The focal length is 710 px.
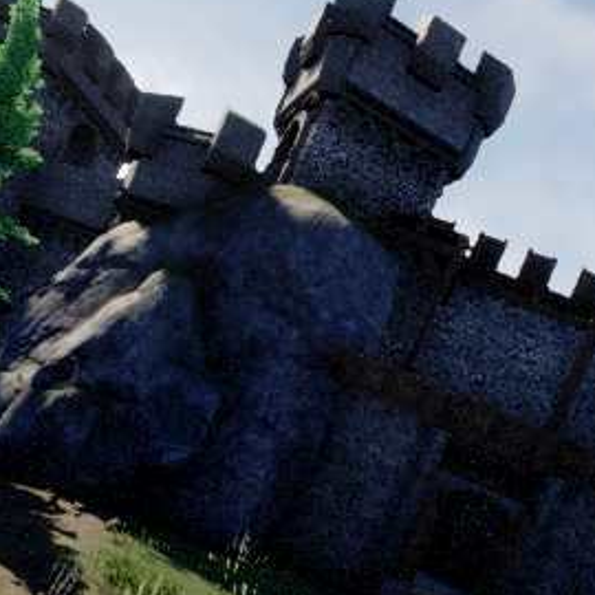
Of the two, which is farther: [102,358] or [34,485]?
[102,358]

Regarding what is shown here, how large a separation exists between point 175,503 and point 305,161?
497 inches

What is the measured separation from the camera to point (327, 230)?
826 inches

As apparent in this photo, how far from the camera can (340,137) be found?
2467 centimetres

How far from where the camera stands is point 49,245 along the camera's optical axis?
35790 millimetres

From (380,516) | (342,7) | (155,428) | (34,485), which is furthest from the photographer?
(342,7)

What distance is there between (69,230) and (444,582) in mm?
24726

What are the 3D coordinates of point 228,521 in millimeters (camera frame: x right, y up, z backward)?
(-1692, -5447, -16330)

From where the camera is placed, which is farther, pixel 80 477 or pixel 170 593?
pixel 80 477

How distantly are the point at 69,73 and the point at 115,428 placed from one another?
1019 inches

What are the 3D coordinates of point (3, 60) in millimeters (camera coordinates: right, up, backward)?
(-7911, 6112, -20125)

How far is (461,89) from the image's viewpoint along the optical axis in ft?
84.2

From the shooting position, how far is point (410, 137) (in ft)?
82.3

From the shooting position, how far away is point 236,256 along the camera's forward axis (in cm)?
2046

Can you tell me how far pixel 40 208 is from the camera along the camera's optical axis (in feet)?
118

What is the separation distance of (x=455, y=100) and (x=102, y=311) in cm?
1437

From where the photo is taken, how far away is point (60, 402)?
1606 cm

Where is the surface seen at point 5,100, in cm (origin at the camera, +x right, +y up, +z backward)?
(-825, 533, -2093)

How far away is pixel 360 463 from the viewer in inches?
720

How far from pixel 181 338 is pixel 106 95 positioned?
26110mm

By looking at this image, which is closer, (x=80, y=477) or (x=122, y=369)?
(x=80, y=477)

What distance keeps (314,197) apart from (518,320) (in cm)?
883

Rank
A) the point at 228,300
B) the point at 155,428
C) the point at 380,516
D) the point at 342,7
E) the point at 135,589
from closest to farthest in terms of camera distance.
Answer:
the point at 135,589, the point at 155,428, the point at 380,516, the point at 228,300, the point at 342,7
